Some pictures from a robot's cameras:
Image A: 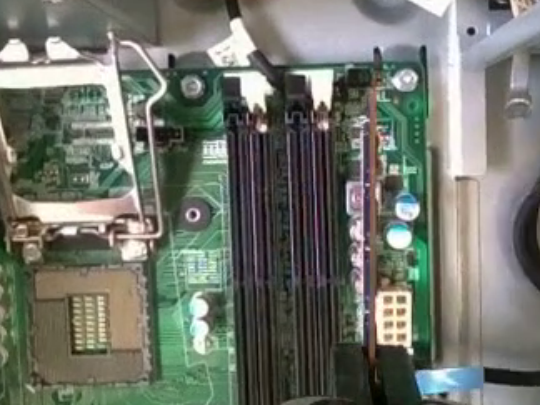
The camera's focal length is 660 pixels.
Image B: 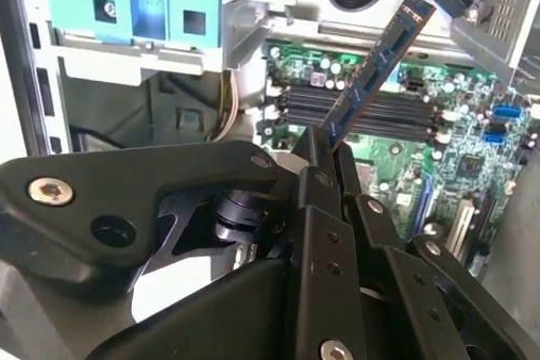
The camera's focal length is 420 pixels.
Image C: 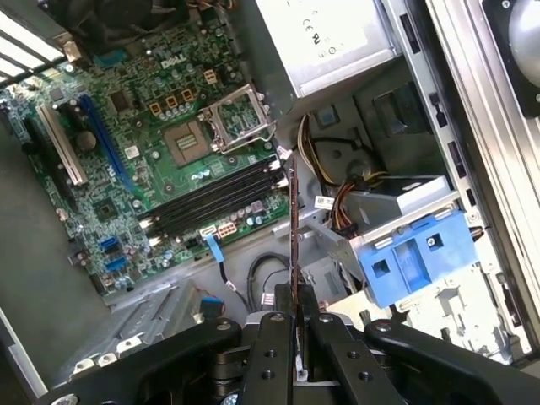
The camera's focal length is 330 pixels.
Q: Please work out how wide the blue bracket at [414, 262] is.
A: 1.7 in
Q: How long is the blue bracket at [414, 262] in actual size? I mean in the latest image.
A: 3.2 in
